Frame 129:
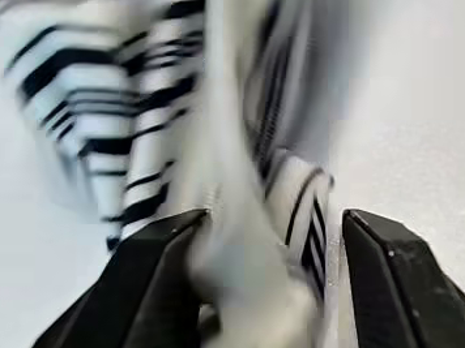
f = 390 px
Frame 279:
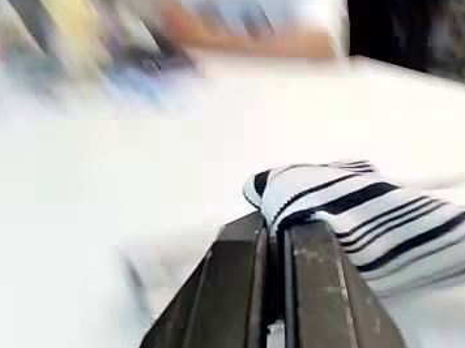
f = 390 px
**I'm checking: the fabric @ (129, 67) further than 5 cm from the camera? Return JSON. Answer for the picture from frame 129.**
{"value": true}

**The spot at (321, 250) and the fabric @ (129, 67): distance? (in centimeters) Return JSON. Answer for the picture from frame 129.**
{"value_cm": 6.4}

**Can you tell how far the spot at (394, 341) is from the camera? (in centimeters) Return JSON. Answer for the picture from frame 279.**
{"value_cm": 5.6}

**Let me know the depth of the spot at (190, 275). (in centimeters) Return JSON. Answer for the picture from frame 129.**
{"value_cm": 8.1}

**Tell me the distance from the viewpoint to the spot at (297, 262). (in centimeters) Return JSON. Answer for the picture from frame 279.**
{"value_cm": 6.8}

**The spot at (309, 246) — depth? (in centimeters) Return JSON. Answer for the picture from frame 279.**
{"value_cm": 7.2}

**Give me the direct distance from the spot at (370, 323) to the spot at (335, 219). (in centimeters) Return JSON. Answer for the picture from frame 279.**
{"value_cm": 3.8}

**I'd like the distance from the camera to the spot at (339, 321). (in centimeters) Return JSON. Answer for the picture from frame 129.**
{"value_cm": 8.8}

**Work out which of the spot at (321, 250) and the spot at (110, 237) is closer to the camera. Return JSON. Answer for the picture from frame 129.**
{"value": "spot at (321, 250)"}

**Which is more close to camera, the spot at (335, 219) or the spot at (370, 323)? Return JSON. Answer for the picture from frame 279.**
{"value": "spot at (370, 323)"}

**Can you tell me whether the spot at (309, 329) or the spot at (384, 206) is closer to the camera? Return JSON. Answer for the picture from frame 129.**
{"value": "spot at (309, 329)"}

